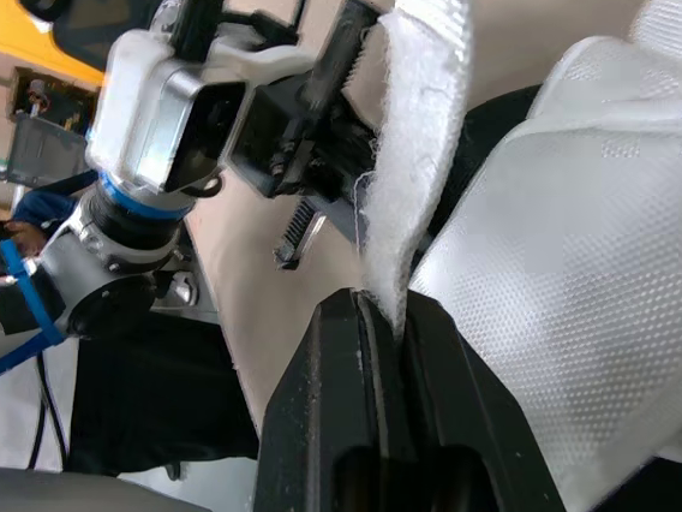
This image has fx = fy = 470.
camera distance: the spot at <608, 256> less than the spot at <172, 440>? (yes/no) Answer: yes
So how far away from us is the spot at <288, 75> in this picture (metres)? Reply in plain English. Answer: Around 0.193 metres.
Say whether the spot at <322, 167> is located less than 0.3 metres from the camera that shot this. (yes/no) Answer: yes
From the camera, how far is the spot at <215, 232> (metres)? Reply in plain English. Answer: Close to 0.414 metres.
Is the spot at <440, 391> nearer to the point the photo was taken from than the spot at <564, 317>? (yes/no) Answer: yes
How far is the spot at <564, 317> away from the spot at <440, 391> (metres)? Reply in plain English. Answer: Around 0.060 metres.
